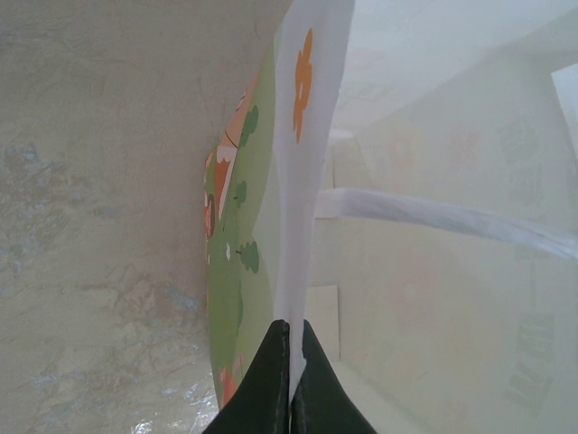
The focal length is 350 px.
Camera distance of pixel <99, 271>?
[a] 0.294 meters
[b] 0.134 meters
[a]
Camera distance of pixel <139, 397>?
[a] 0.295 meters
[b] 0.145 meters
[a]
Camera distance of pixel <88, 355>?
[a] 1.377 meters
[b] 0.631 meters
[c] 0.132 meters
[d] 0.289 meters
[d]
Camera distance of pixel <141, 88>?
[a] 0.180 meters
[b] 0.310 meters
[b]
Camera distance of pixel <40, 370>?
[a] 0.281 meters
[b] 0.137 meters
[a]
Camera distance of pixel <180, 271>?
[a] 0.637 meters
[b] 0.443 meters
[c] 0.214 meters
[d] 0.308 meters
[d]
